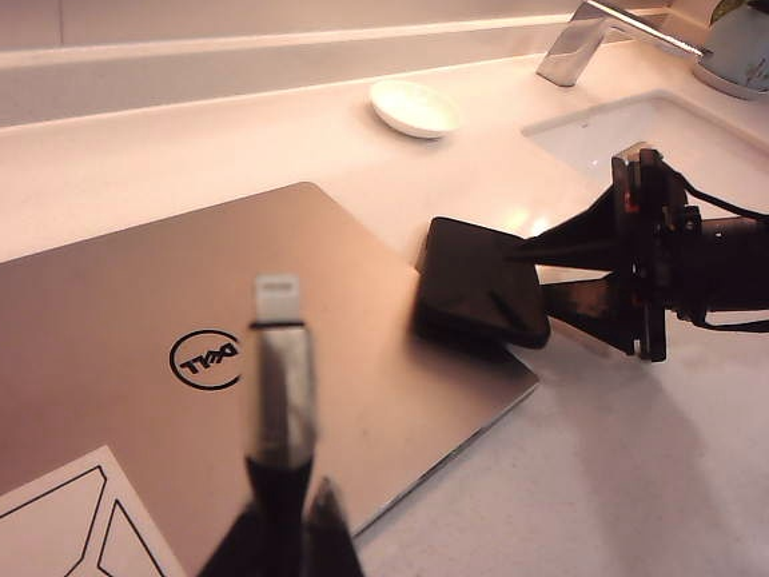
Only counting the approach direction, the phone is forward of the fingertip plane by 27.8 centimetres.
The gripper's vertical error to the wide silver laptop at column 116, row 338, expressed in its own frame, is 10.9 centimetres down.
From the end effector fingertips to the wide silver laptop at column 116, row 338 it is 24.5 centimetres.
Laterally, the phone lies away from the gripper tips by 9.0 centimetres right.
